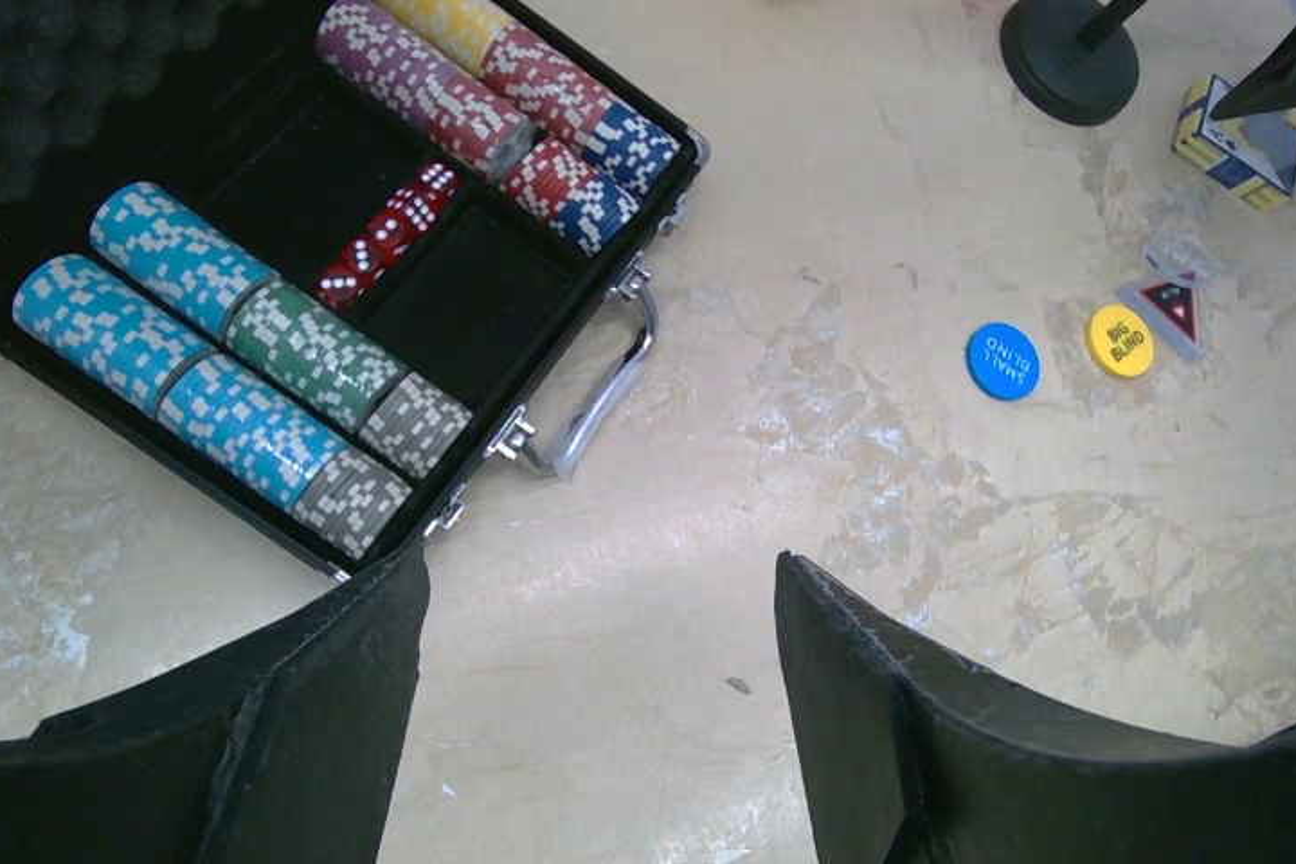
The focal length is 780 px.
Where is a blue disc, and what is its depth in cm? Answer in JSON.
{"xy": [1003, 355], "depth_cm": 47.9}
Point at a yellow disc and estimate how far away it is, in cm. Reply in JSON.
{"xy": [1120, 341], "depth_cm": 50.7}
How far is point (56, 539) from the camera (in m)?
0.331
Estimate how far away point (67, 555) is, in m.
0.330
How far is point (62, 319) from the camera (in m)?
0.310
